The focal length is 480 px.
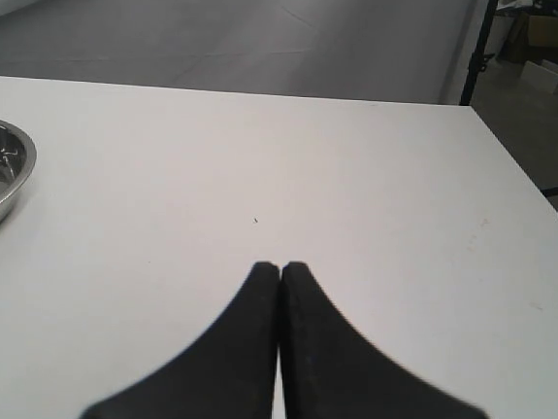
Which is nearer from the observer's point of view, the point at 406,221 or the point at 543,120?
the point at 406,221

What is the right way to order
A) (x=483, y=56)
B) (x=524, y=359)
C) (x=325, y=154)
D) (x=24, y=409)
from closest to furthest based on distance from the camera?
(x=24, y=409)
(x=524, y=359)
(x=325, y=154)
(x=483, y=56)

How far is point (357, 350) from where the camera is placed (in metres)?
0.077

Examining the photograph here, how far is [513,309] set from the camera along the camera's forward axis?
373 millimetres

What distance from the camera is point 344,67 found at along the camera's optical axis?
96.3 centimetres

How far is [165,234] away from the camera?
0.401m

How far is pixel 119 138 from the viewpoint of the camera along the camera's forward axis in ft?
1.707

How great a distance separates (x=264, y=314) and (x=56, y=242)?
13.33 inches

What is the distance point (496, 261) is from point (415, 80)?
2.179 feet

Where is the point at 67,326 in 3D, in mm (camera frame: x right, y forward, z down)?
(-139, 319, 76)

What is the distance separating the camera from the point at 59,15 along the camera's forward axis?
90.6cm

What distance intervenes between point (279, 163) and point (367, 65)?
541 mm

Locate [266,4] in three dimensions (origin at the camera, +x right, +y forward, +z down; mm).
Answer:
(-24, 902, -392)

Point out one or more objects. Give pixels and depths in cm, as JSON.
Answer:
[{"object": "bare white bench", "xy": [372, 187], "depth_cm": 49.0}]

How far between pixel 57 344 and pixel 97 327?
25 mm

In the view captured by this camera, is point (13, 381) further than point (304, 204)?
No

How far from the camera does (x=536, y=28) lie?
2827mm

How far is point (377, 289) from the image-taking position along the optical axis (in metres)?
0.375
